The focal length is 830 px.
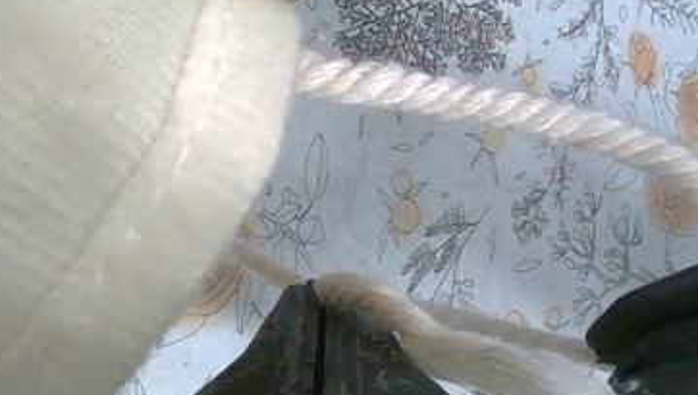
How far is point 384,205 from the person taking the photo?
0.871 ft

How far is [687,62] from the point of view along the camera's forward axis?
0.358 meters

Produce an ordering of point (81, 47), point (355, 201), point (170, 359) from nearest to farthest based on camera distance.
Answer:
point (81, 47) < point (170, 359) < point (355, 201)

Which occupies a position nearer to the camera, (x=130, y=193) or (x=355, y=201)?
(x=130, y=193)

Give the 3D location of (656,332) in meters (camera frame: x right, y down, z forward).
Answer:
(0.045, 0.020, 0.121)

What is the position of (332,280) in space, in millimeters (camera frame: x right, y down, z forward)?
(-3, 14, 141)

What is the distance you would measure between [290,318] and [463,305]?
0.554ft

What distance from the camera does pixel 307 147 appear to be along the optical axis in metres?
0.251

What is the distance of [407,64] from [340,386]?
194 millimetres

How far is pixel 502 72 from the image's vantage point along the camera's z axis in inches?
11.68

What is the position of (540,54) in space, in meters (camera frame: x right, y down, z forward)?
(0.071, -0.053, 0.309)

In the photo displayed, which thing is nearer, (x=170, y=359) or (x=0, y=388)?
(x=0, y=388)

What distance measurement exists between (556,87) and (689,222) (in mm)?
94

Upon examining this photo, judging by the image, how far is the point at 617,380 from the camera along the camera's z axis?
0.122m

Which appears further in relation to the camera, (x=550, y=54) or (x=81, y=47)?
(x=550, y=54)

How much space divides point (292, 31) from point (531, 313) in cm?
24.2

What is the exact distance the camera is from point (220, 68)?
6.5 cm

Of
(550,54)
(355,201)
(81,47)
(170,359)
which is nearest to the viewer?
(81,47)

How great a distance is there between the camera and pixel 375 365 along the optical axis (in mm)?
101

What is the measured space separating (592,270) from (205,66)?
0.909 feet

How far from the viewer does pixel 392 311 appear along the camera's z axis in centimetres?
12.2

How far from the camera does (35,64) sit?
5.3 centimetres
